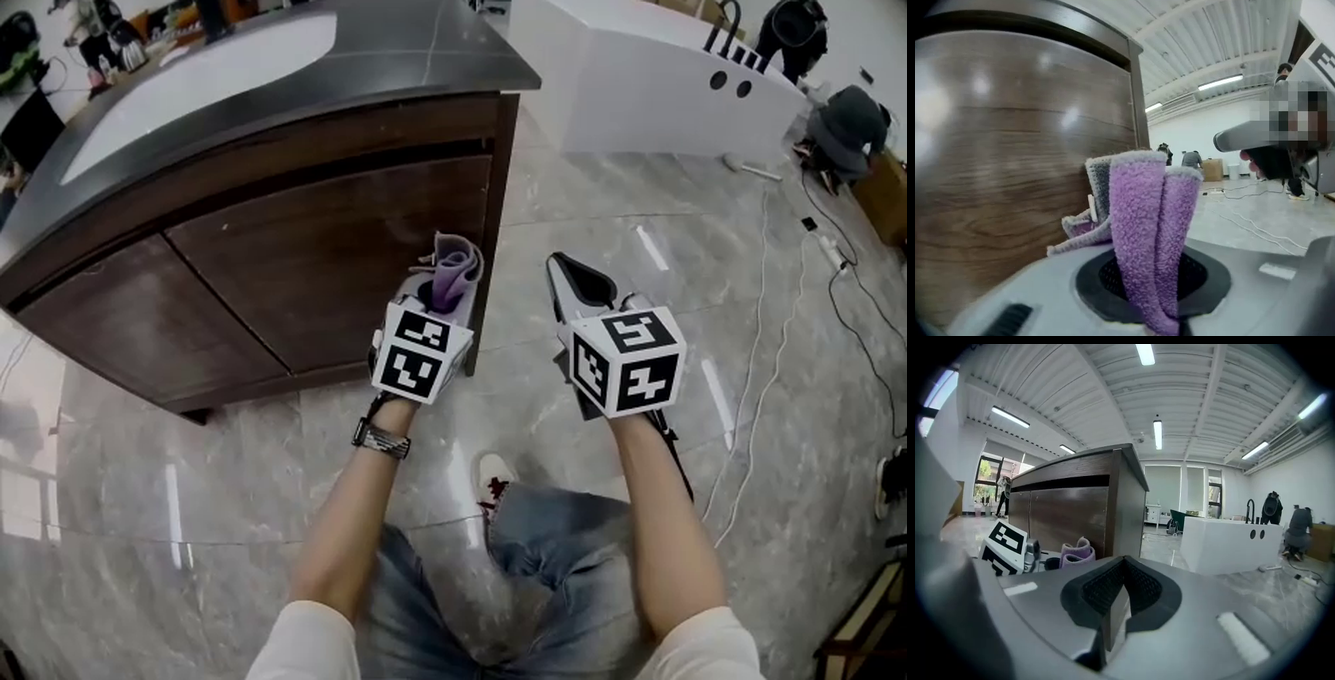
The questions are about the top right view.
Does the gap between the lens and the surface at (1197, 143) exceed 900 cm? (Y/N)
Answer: N
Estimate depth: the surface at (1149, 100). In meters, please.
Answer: 3.710 m
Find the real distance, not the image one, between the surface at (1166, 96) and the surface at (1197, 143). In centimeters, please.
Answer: 198.7 cm
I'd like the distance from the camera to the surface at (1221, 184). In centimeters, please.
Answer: 232.5 cm
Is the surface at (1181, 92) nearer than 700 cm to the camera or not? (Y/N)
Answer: Y
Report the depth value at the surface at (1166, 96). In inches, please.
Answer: 140.8 in
